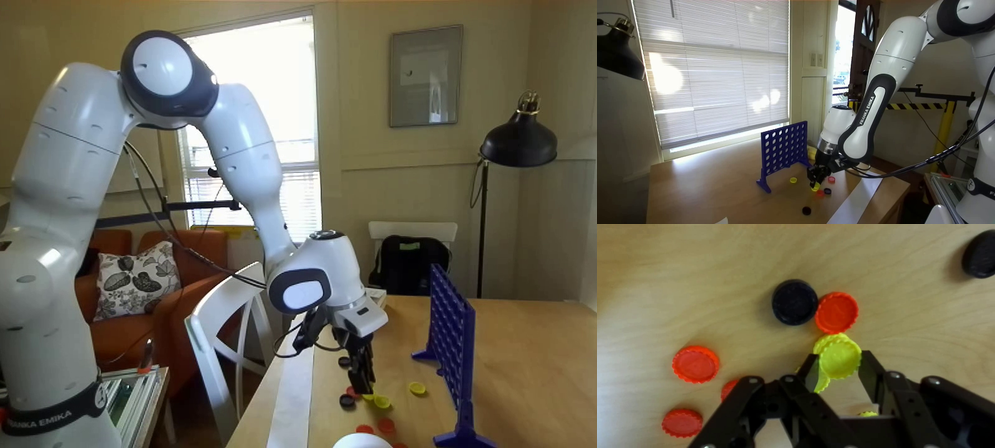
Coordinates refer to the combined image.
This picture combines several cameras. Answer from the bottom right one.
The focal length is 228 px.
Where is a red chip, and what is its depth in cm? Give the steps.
Position in the image: (836, 313)
Edge pixels: (830, 334), (843, 292)
Span in the image = √((843 − 830)² + (334 − 292)²) = 44 px
True span ≈ 3.4 cm
Depth = focal length × true span ÷ span in the image = 228 × 3.4 ÷ 44 = 17.6 cm
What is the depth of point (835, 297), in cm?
16.1
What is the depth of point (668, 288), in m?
0.144
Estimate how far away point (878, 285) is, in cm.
16.6
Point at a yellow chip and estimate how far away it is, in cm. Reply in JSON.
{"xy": [840, 361], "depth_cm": 17.4}
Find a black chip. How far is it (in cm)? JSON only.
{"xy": [795, 302], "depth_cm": 15.6}
